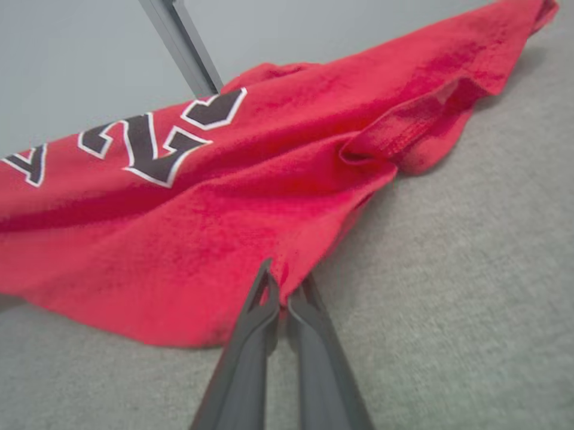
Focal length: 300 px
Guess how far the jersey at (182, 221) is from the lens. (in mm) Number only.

145

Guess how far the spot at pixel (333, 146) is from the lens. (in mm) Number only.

138

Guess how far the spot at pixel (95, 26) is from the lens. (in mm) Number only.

548

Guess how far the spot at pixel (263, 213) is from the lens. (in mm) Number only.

144

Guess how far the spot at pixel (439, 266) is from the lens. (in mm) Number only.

114

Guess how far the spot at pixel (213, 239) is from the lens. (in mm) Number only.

140

